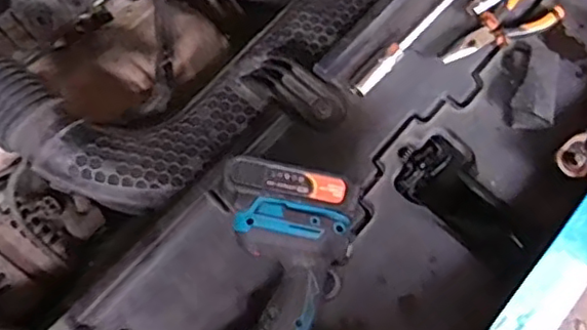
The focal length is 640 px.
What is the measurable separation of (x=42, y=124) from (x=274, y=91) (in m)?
0.22

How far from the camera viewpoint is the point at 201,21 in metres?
0.80

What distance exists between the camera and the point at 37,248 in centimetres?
74.9

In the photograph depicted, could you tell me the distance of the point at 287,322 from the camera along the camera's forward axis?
0.52 m

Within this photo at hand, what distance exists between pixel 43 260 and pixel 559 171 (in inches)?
22.14

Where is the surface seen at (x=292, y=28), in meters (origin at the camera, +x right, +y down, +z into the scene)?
(0.002, -0.147, 0.681)

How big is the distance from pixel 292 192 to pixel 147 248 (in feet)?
0.49

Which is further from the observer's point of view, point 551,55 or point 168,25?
point 168,25

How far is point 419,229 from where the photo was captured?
0.60 m

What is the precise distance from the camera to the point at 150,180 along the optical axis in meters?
0.63

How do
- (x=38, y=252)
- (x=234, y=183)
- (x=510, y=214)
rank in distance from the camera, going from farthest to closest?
(x=38, y=252) > (x=510, y=214) > (x=234, y=183)

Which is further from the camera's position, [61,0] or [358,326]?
[61,0]

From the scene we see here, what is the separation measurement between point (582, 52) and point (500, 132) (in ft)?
0.45

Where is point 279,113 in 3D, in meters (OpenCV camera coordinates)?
(-0.011, -0.050, 0.613)

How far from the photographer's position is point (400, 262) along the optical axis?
1.932ft

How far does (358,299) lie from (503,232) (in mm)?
152

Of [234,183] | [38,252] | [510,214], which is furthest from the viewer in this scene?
[38,252]

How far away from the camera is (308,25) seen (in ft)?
2.24

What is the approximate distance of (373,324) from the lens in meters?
0.57

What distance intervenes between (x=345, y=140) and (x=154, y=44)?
0.984 feet

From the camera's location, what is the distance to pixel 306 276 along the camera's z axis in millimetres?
528

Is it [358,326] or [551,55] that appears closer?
[358,326]

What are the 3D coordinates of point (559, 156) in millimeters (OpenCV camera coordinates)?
(259, -8, 598)
